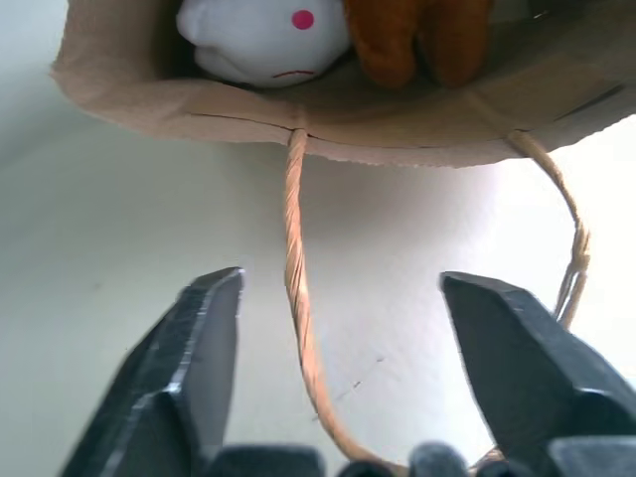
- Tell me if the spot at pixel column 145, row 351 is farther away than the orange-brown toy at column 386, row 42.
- no
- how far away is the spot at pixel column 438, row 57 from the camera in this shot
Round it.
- 16 cm
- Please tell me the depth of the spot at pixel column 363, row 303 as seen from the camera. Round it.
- 15 cm
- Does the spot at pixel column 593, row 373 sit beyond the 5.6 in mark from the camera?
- no
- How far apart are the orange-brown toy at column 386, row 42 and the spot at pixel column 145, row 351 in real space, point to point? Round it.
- 14 cm
